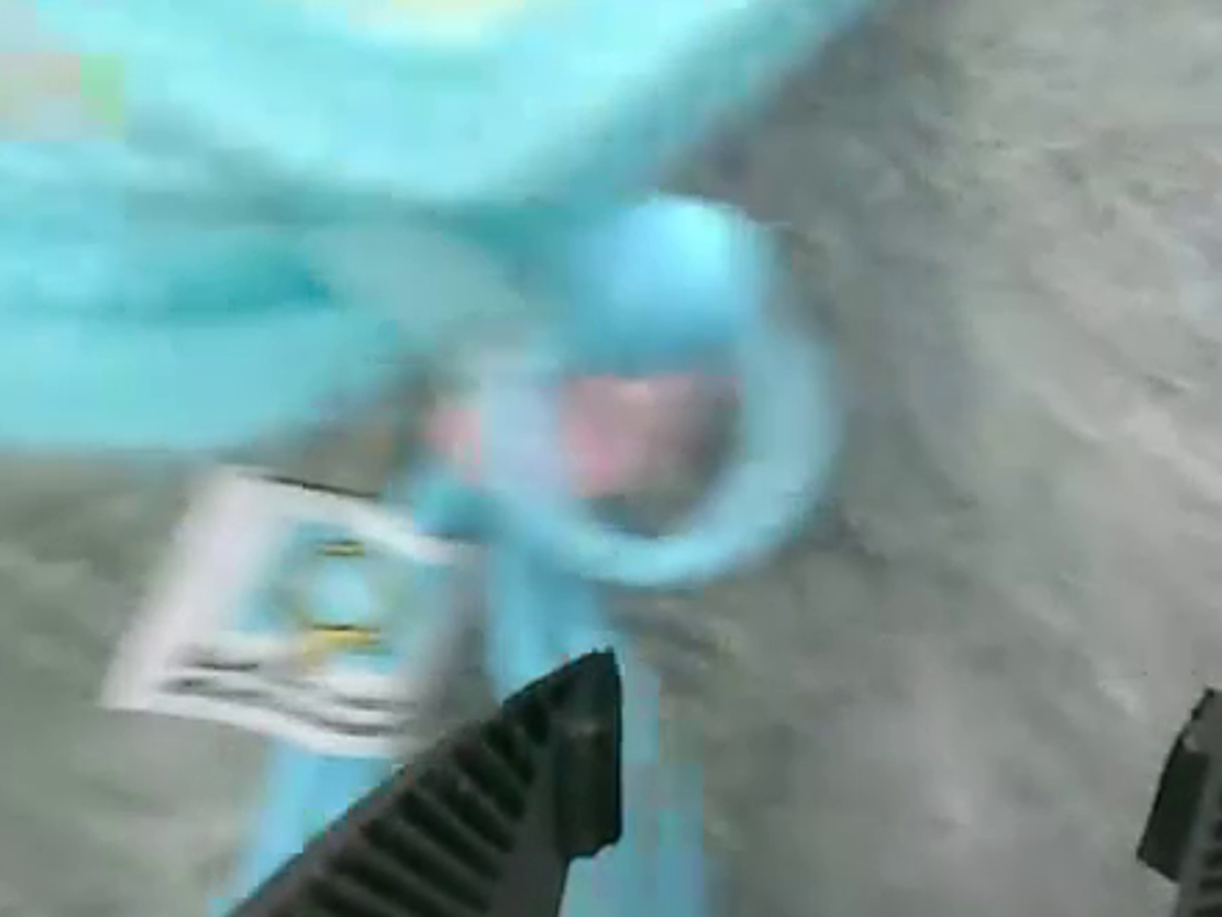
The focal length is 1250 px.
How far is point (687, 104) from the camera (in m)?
0.206
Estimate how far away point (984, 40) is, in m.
0.223
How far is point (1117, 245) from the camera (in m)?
0.213
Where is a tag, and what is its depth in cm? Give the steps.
Pixel: (304, 621)
Endpoints: (157, 586), (453, 652)
Size in pixels = √((453 − 157)² + (652 − 586)²) = 303 px
True size ≈ 4.0 cm
Depth = focal length × true size ÷ size in pixels = 1250 × 4.0 ÷ 303 = 16.5 cm
